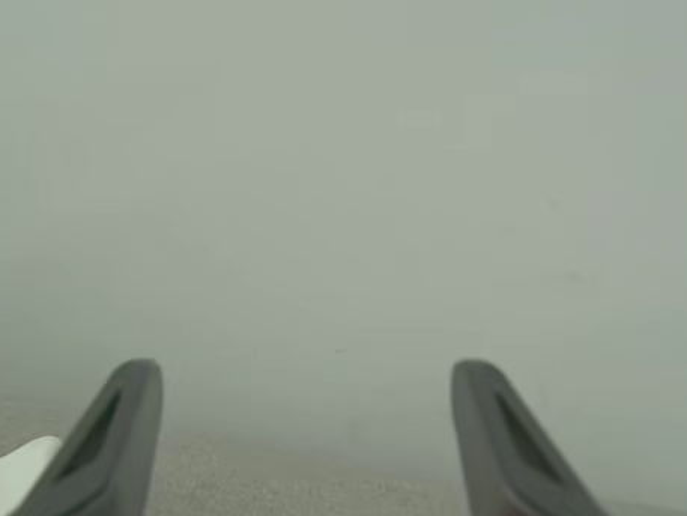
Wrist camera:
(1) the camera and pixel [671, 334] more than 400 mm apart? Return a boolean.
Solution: True
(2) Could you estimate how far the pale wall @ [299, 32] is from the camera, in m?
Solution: 0.51 m
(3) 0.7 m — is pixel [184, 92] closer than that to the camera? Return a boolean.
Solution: True
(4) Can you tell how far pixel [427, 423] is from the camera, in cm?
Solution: 60 cm
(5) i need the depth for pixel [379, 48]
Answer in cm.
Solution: 51 cm
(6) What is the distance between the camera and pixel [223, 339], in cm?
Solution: 59 cm
